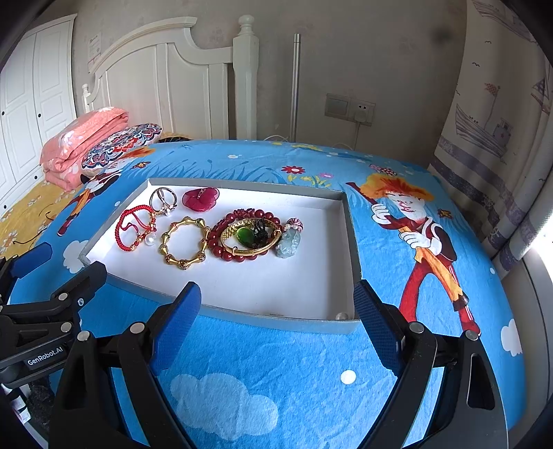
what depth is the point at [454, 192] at The point at [454, 192] is at a depth of 36.5 cm.
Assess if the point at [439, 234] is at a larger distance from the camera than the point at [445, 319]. yep
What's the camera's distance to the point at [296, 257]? The point at [296, 257] is at a depth of 21.5 cm.
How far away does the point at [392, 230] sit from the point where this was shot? Seen from the camera, the point at [392, 230] lies at a depth of 25.6 cm.
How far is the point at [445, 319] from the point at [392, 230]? distance from the point at [445, 319] to the point at [392, 230] is roughly 13.9 cm
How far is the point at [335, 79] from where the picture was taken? The distance from the camera to the point at [335, 79] is 57.9 cm.
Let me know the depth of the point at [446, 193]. Looking through the camera, the point at [446, 193] is about 35.5 cm away.
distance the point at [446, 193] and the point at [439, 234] The 3D distance between the point at [446, 193] and the point at [439, 234] comes to 18.3 cm.
